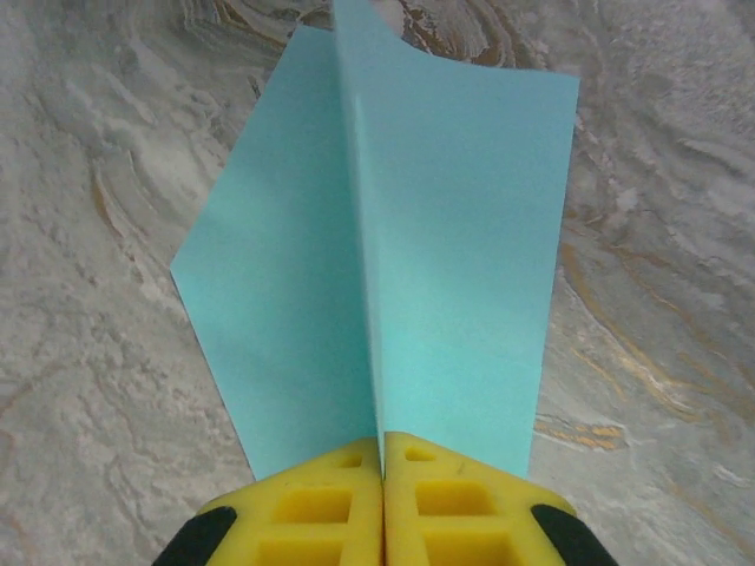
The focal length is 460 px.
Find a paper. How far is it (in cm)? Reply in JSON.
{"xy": [420, 297], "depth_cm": 11.8}
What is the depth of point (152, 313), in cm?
11.4
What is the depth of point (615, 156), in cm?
14.3
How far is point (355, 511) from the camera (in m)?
0.064
